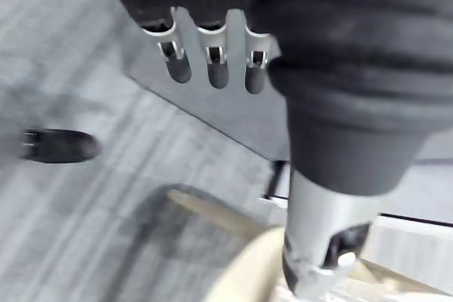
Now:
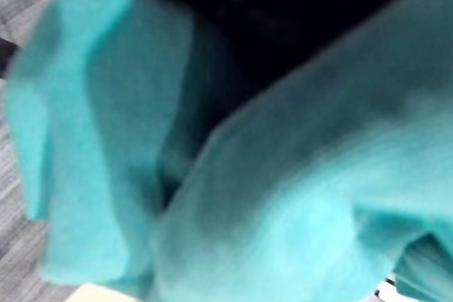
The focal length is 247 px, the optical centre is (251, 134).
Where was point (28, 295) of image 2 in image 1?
out of view
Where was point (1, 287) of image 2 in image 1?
out of view
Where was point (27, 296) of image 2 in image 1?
out of view
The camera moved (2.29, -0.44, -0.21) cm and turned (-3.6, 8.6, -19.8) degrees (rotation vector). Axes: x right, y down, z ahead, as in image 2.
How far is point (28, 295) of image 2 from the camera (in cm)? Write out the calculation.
Match in image 1: out of view, so can't triangulate
Depth ≈ 55.1 cm
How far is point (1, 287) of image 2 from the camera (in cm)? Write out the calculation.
Match in image 1: out of view, so can't triangulate
Depth ≈ 51.5 cm
